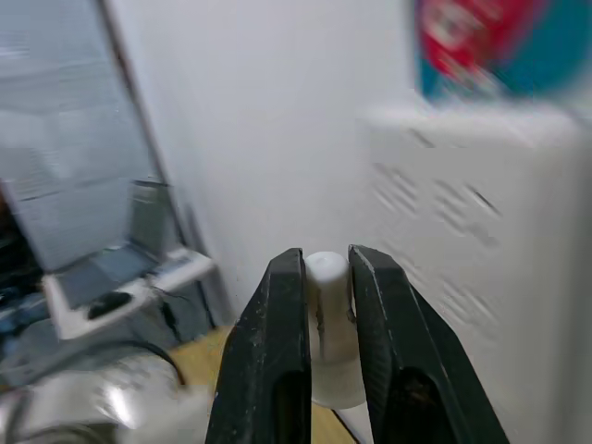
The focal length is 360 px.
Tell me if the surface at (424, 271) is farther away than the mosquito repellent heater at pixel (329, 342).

yes

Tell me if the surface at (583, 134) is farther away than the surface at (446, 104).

no

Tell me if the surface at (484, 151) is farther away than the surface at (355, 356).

yes

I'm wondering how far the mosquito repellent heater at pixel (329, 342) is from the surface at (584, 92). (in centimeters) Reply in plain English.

The distance is about 9.3 centimeters.

